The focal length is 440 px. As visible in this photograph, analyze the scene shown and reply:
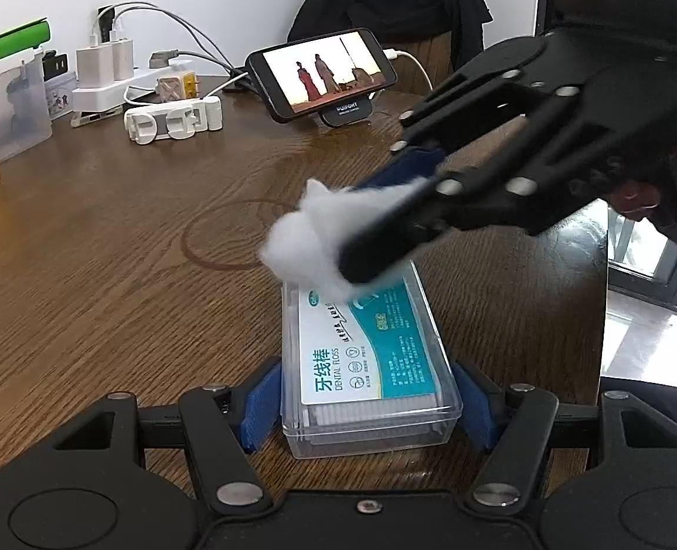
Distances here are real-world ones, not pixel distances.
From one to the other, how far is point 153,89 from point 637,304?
142.8 cm

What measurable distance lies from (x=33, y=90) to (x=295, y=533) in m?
0.562

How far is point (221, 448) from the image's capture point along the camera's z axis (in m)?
0.077

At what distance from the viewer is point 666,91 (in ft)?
0.343

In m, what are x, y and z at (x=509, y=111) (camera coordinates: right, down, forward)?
(0.073, -0.071, 0.169)

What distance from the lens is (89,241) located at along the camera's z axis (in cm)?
24.8

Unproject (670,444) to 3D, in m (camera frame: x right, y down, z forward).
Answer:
(0.066, 0.035, 0.064)

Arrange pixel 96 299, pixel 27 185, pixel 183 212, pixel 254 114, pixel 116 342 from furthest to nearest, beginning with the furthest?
pixel 254 114 > pixel 27 185 > pixel 183 212 > pixel 96 299 > pixel 116 342

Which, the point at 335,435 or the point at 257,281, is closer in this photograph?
the point at 335,435

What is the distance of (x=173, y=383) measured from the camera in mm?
163

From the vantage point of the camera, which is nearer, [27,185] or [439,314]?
[439,314]

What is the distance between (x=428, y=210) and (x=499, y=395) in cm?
6.3

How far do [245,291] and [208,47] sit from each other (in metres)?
0.801

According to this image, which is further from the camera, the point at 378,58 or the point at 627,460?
the point at 378,58

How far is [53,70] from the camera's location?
0.494 metres

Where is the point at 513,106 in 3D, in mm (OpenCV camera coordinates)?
(74, -72, 167)

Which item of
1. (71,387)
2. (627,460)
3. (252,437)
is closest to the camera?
(627,460)

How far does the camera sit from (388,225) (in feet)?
0.468

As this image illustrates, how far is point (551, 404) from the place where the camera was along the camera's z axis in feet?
0.299

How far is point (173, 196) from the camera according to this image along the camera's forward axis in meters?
0.290

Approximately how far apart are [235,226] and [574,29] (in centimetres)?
21.2

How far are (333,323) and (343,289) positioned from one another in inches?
0.49

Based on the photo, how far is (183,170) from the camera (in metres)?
0.324
